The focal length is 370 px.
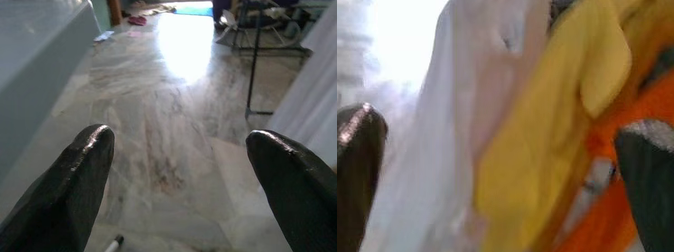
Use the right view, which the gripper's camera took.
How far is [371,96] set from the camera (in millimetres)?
1293

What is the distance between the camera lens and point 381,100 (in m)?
1.289

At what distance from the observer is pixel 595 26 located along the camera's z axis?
407mm

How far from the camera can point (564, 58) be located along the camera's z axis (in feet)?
1.364

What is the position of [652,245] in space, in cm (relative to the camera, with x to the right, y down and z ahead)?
(3.4, 2.8, 9.1)

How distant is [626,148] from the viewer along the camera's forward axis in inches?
3.77

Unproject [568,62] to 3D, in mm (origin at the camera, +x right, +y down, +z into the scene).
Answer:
(69, -70, 415)

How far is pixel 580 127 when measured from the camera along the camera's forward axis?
1.506ft

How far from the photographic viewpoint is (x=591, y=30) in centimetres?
40.7

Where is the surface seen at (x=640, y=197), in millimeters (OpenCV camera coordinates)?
(33, 17, 93)

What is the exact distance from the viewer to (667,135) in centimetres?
8.8

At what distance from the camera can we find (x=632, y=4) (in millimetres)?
432
